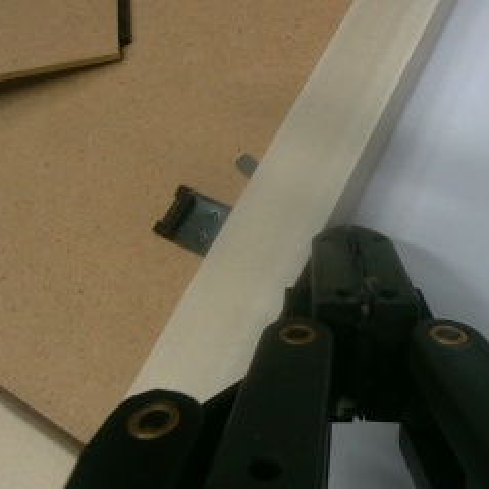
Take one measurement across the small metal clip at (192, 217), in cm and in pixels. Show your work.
True size: about 1.5 cm
Endpoints: (178, 244), (205, 196)
Size in pixels = sqrt((205 - 178)^2 + (244 - 196)^2) = 55 px
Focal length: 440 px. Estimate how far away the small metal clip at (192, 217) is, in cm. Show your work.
Distance = focal length * true size / size in pixels = 440 * 1.5 / 55 = 12.0 cm
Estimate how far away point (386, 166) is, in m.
0.113
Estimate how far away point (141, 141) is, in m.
0.144
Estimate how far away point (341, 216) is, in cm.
10.4
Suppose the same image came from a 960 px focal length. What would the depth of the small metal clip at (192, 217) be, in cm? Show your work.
Distance = focal length * true size / size in pixels = 960 * 1.5 / 55 = 26.2 cm
